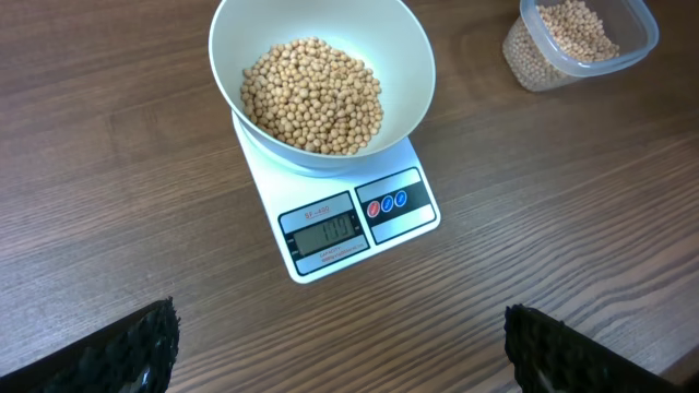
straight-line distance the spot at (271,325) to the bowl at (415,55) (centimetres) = 25.5
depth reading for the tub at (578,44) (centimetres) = 42.8
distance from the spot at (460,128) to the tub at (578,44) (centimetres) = 19.5
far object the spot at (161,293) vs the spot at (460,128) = spot at (460,128)
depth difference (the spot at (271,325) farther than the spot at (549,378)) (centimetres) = 21.4
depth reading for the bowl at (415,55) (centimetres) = 29.3
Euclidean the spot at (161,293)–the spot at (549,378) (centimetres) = 28.6
